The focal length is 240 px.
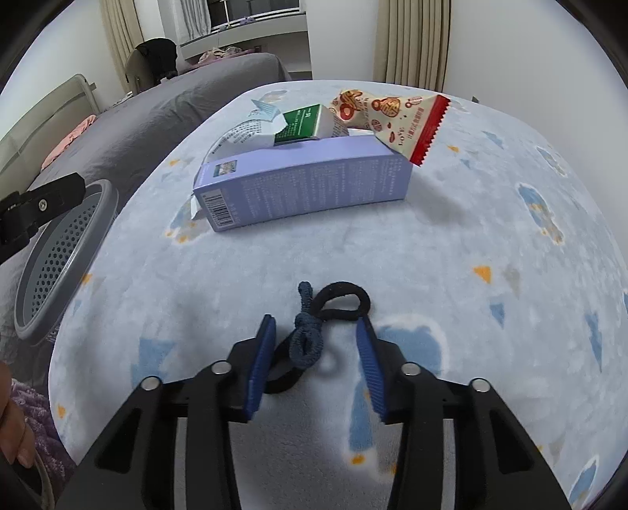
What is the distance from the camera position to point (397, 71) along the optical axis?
125.9 centimetres

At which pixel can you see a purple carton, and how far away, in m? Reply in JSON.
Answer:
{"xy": [305, 183], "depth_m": 0.151}

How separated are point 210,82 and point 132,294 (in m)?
0.794

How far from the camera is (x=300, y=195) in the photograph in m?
0.159

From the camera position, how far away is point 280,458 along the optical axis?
9.0 cm

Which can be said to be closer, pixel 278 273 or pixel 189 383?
pixel 189 383

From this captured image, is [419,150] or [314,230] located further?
[314,230]

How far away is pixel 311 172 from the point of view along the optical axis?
0.145m

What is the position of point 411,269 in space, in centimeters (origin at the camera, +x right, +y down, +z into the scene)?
(6.0, 0.1, 14.3)

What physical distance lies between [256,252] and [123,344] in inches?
4.77

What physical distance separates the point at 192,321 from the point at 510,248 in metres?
0.237

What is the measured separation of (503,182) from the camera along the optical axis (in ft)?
0.623

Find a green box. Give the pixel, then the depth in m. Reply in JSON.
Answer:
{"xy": [301, 123], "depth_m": 0.157}

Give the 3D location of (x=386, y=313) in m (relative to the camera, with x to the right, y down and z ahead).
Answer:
(0.039, 0.025, 0.129)

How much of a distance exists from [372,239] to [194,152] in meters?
0.251

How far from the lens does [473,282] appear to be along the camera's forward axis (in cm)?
13.4

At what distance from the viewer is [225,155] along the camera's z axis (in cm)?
16.0

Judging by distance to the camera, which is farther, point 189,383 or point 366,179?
point 366,179

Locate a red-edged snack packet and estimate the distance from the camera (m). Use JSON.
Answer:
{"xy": [392, 117], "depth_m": 0.127}

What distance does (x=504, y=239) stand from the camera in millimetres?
150
